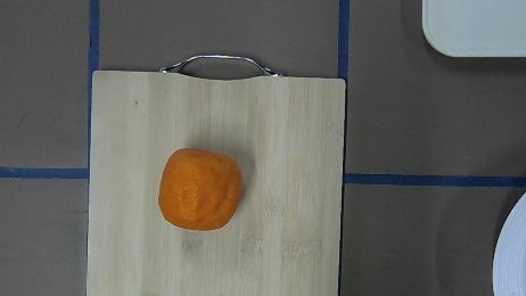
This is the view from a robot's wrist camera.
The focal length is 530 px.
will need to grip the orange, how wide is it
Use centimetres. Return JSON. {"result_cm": 7.2}
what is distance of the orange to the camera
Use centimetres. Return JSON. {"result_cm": 44.2}
